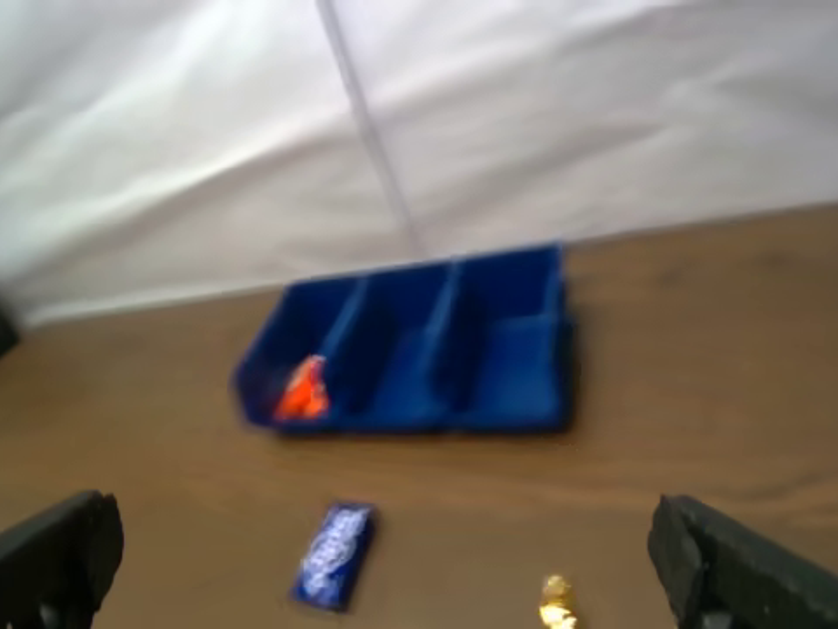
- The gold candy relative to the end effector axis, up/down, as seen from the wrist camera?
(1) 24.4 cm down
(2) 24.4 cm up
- 1
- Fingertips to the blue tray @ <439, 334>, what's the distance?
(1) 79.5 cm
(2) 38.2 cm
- 2
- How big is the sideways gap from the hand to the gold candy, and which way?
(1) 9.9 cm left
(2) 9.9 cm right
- 2
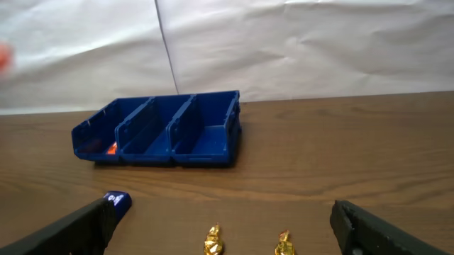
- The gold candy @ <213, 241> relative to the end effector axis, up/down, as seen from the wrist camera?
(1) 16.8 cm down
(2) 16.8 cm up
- 1
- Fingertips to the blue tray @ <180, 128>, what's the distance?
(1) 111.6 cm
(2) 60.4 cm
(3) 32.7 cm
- 3
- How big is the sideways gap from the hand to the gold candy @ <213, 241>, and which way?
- 1.6 cm left
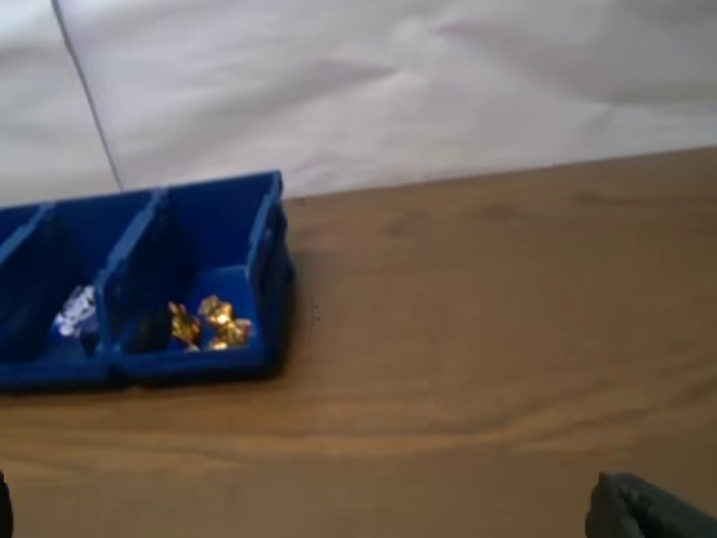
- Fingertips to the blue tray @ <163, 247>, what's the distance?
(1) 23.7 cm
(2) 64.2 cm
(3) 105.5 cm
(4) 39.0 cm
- 4
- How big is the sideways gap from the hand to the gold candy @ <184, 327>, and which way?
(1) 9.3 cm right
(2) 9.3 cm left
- 2
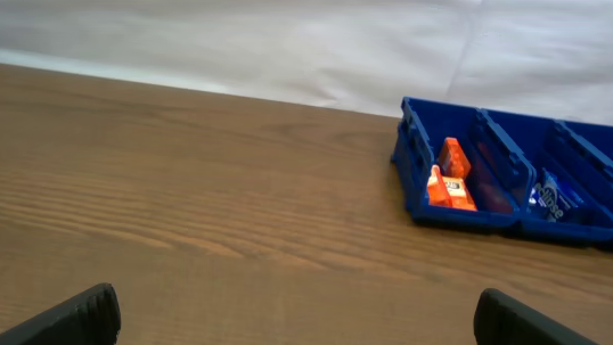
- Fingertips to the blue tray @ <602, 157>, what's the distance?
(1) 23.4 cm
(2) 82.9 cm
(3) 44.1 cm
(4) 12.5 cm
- 3
